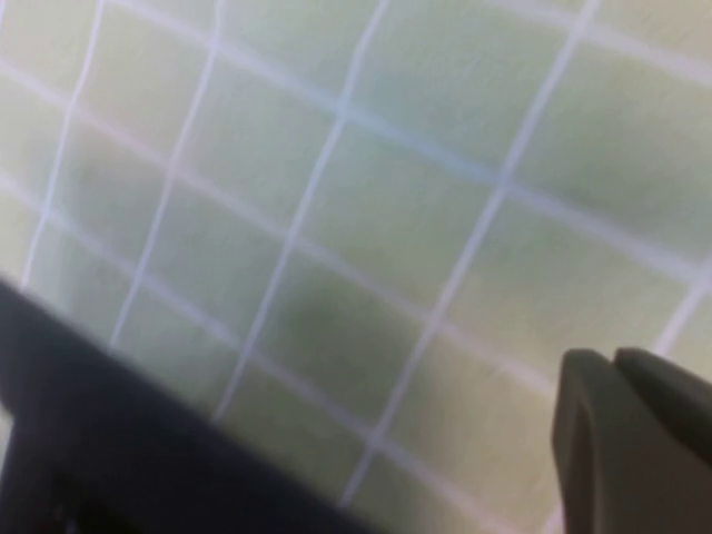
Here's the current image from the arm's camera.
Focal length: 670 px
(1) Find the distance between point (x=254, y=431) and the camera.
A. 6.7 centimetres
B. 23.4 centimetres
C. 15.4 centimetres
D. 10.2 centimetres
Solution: B
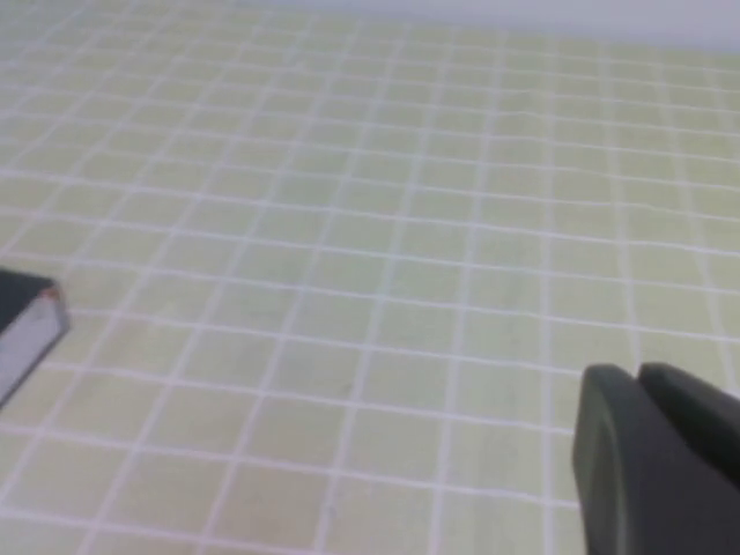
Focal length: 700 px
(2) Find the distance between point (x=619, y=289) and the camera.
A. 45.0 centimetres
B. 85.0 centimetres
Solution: A
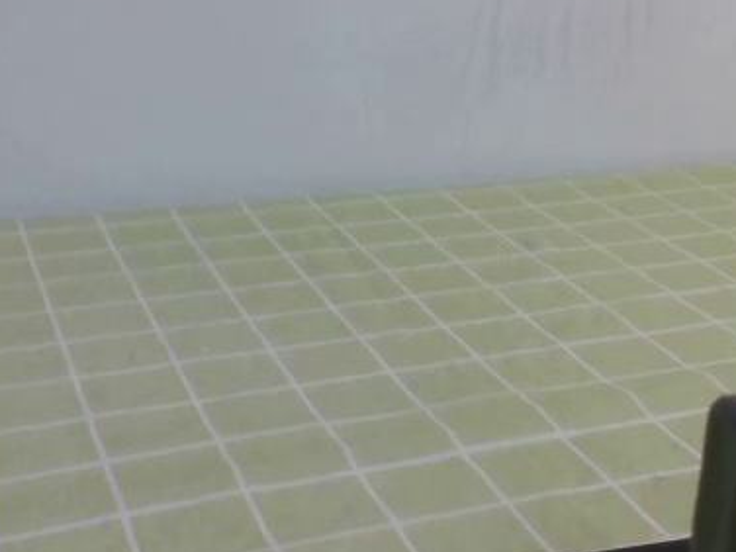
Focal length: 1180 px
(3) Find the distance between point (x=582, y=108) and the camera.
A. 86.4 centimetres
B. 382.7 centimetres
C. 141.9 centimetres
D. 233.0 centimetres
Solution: A
